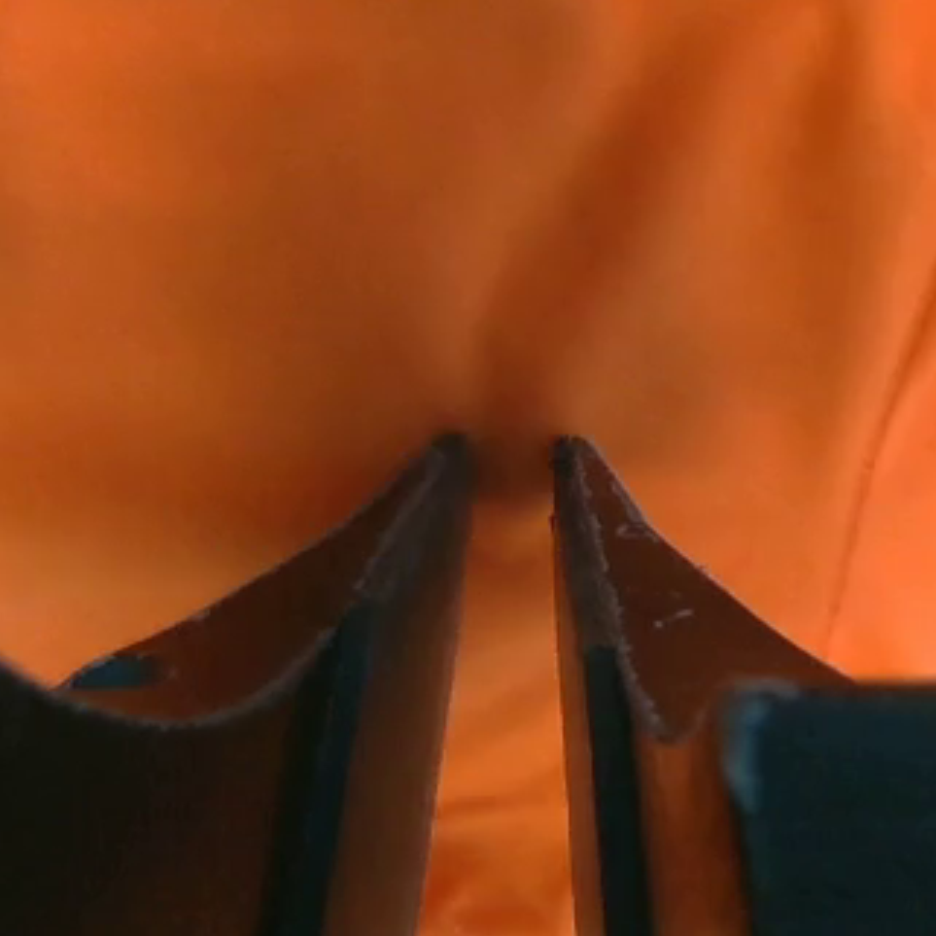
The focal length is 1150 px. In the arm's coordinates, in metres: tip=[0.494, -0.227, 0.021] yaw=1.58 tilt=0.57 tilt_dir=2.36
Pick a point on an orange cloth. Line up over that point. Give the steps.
Orange cloth: pixel (208, 62)
Where the gripper would land: (496, 458)
Gap right in the image: about -0.030 m
Gap up in the image: about 0.054 m
Image right, in the arm's axes = (cos(yaw), sin(yaw)) = (cos(1.58), sin(1.58)) = (-0.009, 1.000)
Image up, in the arm's axes = (-sin(yaw), cos(yaw)) = (-1.000, -0.009)
Move = gap right * image right + gap up * image up = -0.030 * (-0.009, 1.000) + 0.054 * (-1.000, -0.009) = (-0.054, -0.030) m
Goal = tip + move = (0.494, -0.227) + (-0.054, -0.030) = (0.440, -0.257) m
Length of the move = sqrt((-0.054)^2 + (-0.030)^2) = 0.062 m
Lined up before the move (within 0.02 m)? 0.062 >= 0.02, so no
